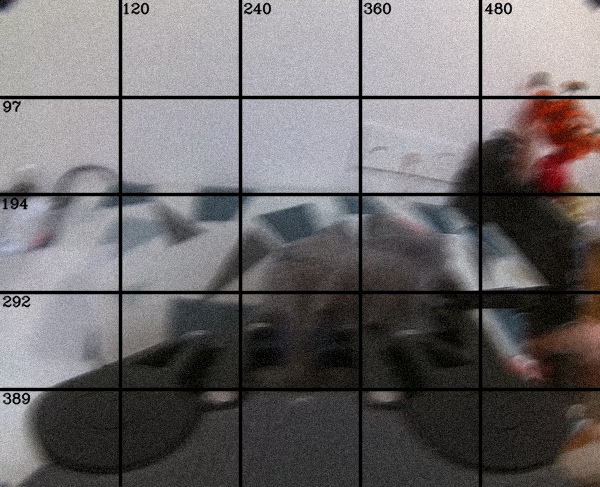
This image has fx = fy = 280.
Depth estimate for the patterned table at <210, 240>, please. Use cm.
The patterned table at <210, 240> appears at a camera distance of 38.7 cm.
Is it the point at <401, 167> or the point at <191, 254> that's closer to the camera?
Of the point at <191, 254> and the point at <401, 167>, the one nearer the lens is the point at <191, 254>.
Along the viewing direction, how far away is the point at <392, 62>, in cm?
The point at <392, 62> lies at roughly 41.9 cm from the camera.
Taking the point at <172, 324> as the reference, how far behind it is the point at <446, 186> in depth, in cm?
Along the viewing axis, the point at <446, 186> lies beyond the point at <172, 324> by 34.5 cm.
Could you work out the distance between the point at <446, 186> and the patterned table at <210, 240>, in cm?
Straight-line distance, the point at <446, 186> to the patterned table at <210, 240>: 55.7 cm.
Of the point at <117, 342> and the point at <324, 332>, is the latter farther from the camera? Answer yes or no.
No
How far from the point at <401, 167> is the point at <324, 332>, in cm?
Measured in 3D, the distance from the point at <324, 332> to the point at <401, 167> is 54.1 cm.
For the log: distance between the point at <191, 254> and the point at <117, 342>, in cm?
The vector from the point at <191, 254> to the point at <117, 342> has a length of 15.9 cm.
